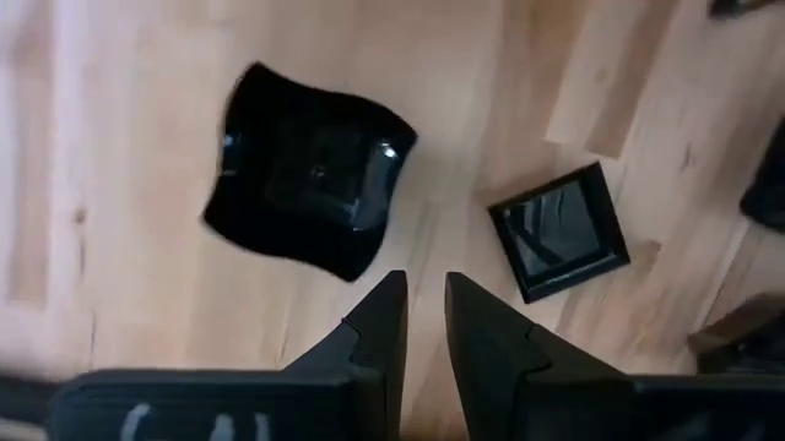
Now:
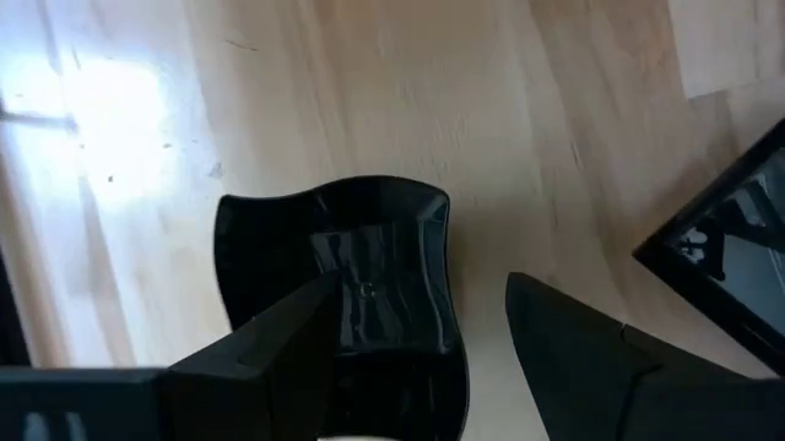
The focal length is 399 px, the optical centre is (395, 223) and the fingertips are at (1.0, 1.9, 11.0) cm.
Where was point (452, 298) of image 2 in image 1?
[390, 201]
